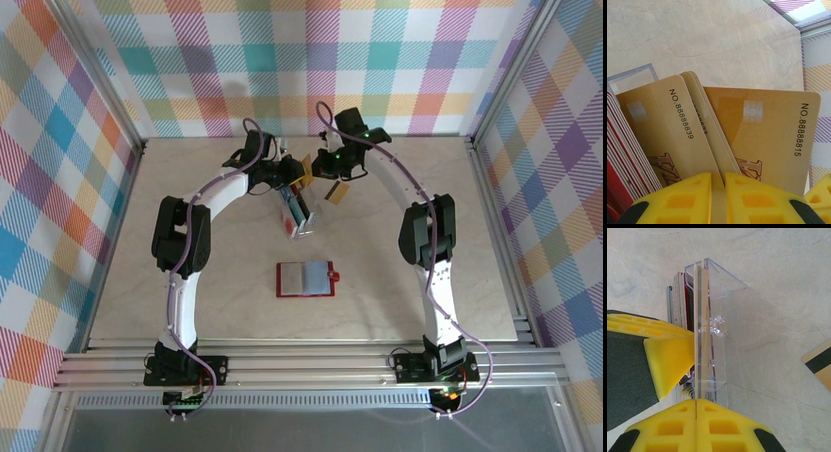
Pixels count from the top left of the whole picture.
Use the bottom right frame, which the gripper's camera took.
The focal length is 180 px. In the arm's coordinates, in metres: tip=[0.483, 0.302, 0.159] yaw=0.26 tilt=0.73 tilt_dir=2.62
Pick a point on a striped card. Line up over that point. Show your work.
Striped card: pixel (828, 368)
Where the gripper would land: (760, 373)
Gap right in the picture ~ 0.064 m
Gap up in the picture ~ 0.009 m
Picture right, in the arm's axes = (cos(yaw), sin(yaw)) = (cos(0.26), sin(0.26)) = (0.966, 0.257)
Picture up, in the arm's axes = (-sin(yaw), cos(yaw)) = (-0.257, 0.966)
Move = gap right * picture right + gap up * picture up = 0.064 * (0.966, 0.257) + 0.009 * (-0.257, 0.966) = (0.060, 0.025) m
Goal = tip + move = (0.483, 0.302) + (0.060, 0.025) = (0.543, 0.327) m
Length of the move = sqrt(0.060**2 + 0.025**2) = 0.065 m
Already lined up (within 0.02 m)? 0.065 >= 0.02, so no
